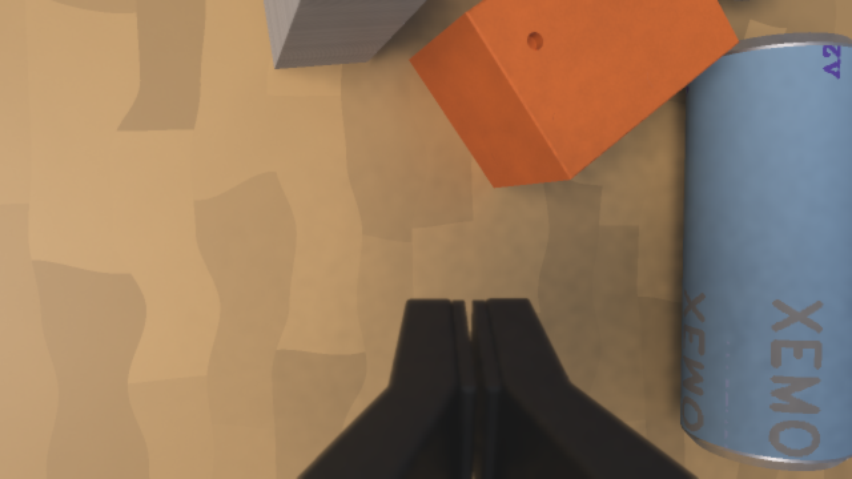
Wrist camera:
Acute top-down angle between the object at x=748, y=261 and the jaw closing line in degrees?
90
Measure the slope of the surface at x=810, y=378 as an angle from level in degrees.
20
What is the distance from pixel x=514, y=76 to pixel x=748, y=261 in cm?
9.7
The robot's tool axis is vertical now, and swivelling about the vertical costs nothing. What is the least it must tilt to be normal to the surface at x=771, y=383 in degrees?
44
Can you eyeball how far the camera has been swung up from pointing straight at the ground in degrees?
18
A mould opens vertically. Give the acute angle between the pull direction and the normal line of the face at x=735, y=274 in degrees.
66
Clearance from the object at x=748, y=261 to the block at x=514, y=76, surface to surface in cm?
0.8
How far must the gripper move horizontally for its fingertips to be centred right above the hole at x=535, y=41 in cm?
7.8
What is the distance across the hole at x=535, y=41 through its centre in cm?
0.5
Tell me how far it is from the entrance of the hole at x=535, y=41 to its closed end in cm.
0.4
